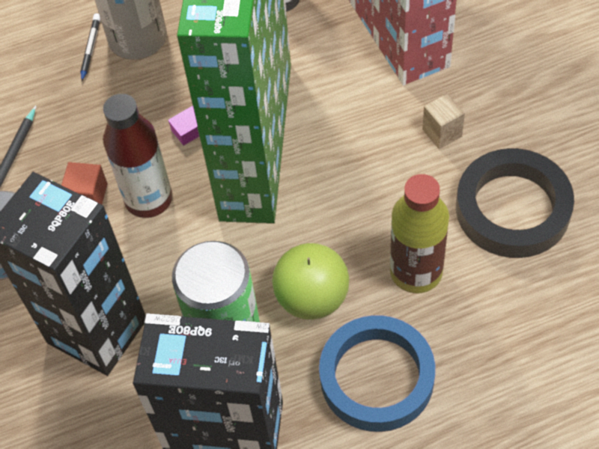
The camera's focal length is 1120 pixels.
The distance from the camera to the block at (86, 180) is one hundred ten centimetres.
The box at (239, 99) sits ninety-four centimetres from the camera.
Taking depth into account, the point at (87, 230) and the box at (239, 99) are seventeen centimetres apart.
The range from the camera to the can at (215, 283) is ninety-four centimetres.
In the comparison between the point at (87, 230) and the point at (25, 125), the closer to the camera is the point at (87, 230).
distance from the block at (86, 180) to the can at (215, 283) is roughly twenty-three centimetres
